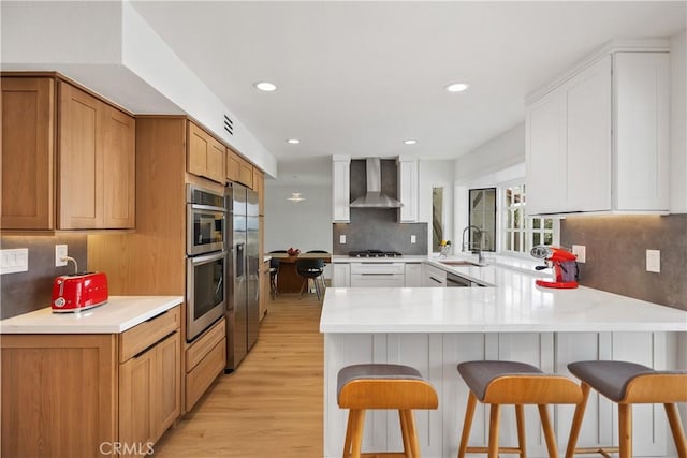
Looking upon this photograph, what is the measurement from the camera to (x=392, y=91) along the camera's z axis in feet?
8.54

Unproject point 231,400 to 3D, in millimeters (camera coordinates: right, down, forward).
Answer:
(-846, 1296, 2711)

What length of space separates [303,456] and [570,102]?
264 centimetres

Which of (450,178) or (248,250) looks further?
(450,178)

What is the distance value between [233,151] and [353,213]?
2373mm

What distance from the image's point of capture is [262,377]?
10.3 ft

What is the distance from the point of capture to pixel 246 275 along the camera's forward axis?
3578 mm

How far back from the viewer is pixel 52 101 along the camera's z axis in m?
1.72

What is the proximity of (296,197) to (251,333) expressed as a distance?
4410 mm

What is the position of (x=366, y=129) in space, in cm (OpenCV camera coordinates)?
(23, -101, 364)

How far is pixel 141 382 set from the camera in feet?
6.25

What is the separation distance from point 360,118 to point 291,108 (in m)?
0.65

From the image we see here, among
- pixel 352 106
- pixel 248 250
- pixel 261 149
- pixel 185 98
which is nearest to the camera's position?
pixel 185 98

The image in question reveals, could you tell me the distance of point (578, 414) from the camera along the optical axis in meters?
1.68

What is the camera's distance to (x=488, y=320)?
5.30 feet

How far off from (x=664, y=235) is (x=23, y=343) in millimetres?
3255

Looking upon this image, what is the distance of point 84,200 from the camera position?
1.91m

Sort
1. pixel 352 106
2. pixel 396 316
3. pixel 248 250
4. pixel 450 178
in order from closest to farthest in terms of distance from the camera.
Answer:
pixel 396 316 → pixel 352 106 → pixel 248 250 → pixel 450 178

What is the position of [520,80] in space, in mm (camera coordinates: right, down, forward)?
(1179, -989, 2398)

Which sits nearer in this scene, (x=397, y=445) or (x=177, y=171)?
(x=397, y=445)

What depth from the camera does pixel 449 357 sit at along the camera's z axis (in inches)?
72.7

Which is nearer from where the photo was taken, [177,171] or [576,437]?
[576,437]

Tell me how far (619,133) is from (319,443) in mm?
2431
